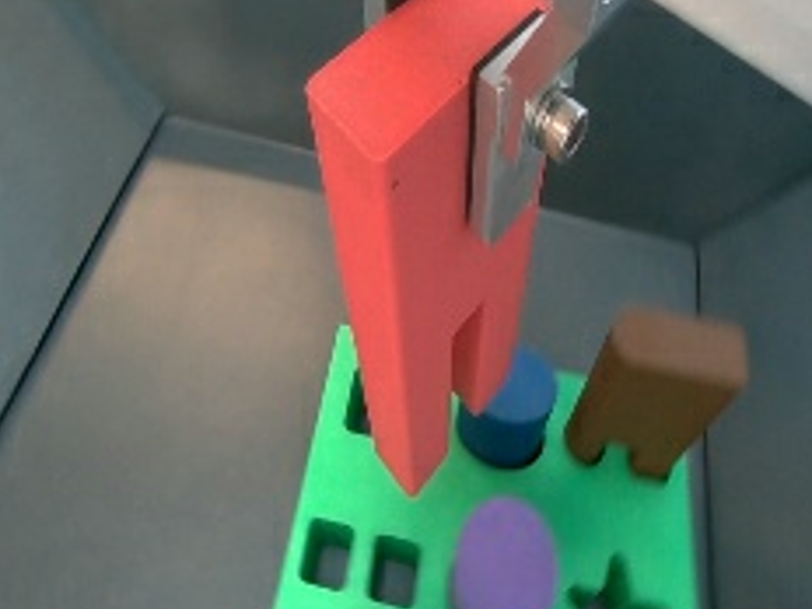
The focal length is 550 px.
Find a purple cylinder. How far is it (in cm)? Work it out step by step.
Position in the image: (505, 582)
Edge pixels: (453, 579), (558, 579)
Span in the image = 558 − 453 = 105 px
True span ≈ 5.0 cm
Distance = focal length × true span / span in the image = 550 × 5.0 / 105 = 26.2 cm
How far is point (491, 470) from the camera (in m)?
0.332
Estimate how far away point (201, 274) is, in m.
0.444
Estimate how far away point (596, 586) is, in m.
0.305
